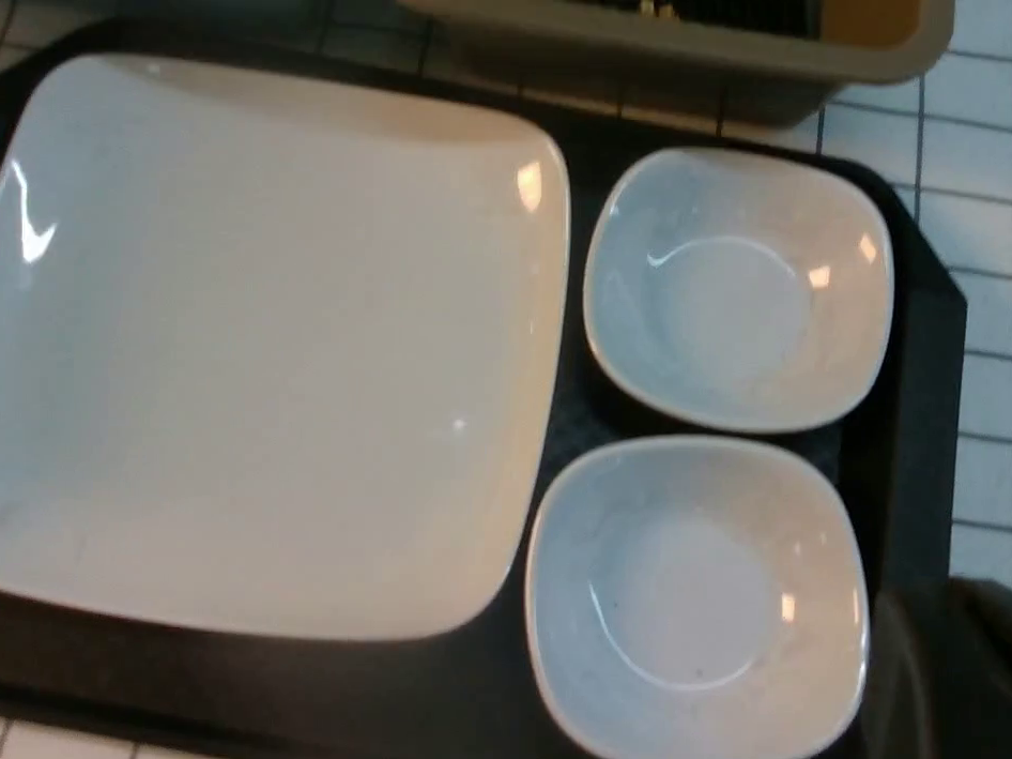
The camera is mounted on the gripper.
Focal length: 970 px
Question: which is smaller irl, the dish seen at (738,274) or the large white plate seen at (230,424)
A) the large white plate
B) the dish
Answer: B

Question: Image question: is the dish seen at (738,274) up or down from the large white plate seen at (230,424)?
A) down
B) up
Answer: B

Question: Compared with the dish seen at (738,274), which side is the black tray seen at (320,704) on in the image, left or right?
A) left
B) right
Answer: A

Question: Would moving the large white plate seen at (230,424) left or right bring it to the horizontal centre of the image?
A) right
B) left
Answer: A

Question: Down or up: in the picture, where is the black tray seen at (320,704) compared with the dish seen at (738,274)?
A) down
B) up
Answer: A

